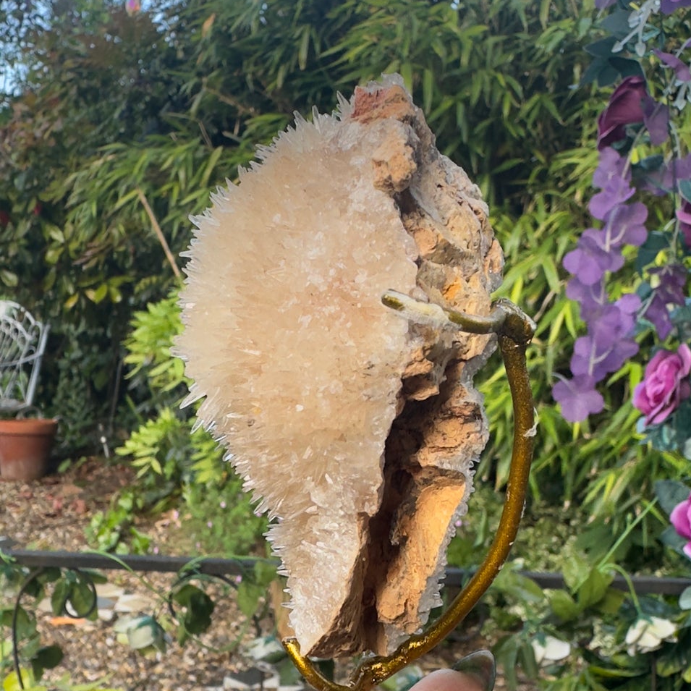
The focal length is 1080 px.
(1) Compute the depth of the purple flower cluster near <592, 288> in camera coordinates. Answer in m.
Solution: About 0.711 metres.
